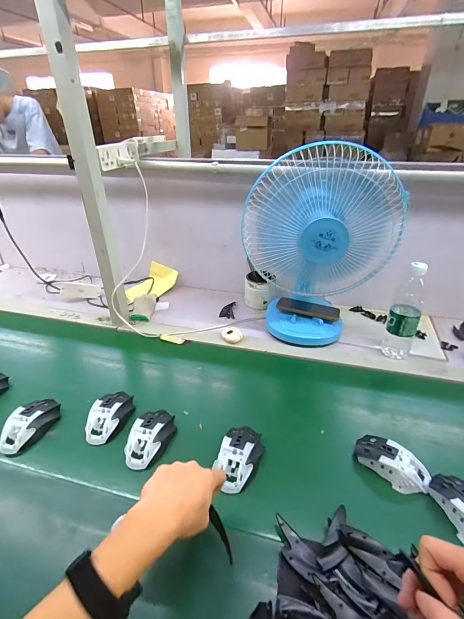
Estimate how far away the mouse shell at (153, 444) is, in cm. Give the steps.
Endpoints: (165, 411), (129, 468)
Physical span ≈ 12.1 cm
Apparent span = sqrt((165 - 129)^2 + (468 - 411)^2) = 67 px
Focal length ≈ 320 px
Distance = focal length * physical span / apparent span = 320 * 12.1 / 67 = 57.8 cm
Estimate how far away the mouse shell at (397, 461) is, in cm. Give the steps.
Endpoints: (358, 438), (428, 491)
Physical span ≈ 14.3 cm
Apparent span = sqrt((428 - 358)^2 + (491 - 438)^2) = 88 px
Distance = focal length * physical span / apparent span = 320 * 14.3 / 88 = 52.0 cm
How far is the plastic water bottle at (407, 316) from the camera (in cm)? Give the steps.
Endpoints: (418, 261), (393, 359)
Physical span ≈ 22.9 cm
Apparent span = sqrt((418 - 393)^2 + (359 - 261)^2) = 101 px
Distance = focal length * physical span / apparent span = 320 * 22.9 / 101 = 72.6 cm
